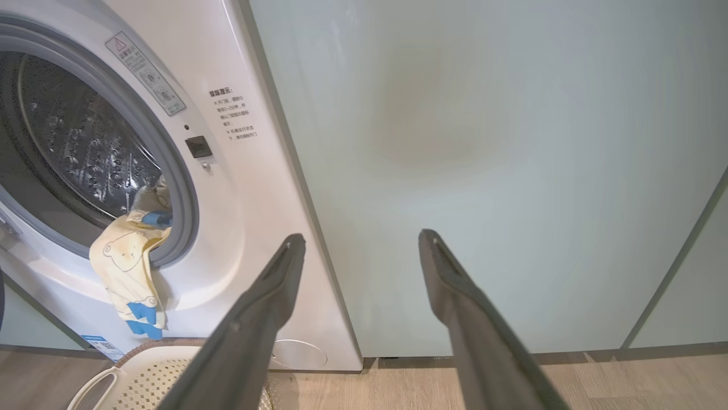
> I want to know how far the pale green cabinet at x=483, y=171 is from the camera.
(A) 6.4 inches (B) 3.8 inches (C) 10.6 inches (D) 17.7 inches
C
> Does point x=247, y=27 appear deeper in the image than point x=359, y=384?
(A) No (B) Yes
A
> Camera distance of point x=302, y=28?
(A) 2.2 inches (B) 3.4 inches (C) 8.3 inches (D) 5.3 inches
C
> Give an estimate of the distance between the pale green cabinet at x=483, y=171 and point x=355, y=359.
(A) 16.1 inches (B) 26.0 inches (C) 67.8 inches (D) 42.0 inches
A
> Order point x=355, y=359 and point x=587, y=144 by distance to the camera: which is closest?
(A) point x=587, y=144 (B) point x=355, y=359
A
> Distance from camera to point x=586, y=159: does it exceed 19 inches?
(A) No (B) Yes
A
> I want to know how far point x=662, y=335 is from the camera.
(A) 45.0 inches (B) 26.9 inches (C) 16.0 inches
C
